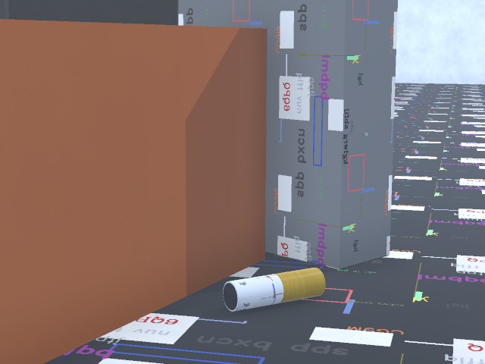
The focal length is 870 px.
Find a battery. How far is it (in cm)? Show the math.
Position in the image: (273, 289)
Edges: (271, 274), (276, 303)
Span in pixels = sqrt((276 - 271)^2 + (303 - 274)^2) = 29 px
Real span ≈ 1.8 cm
Depth = focal length * real span / span in pixels = 870 * 1.8 / 29 = 54.0 cm
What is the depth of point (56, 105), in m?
0.43
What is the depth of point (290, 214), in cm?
64.9
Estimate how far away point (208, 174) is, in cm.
56.8
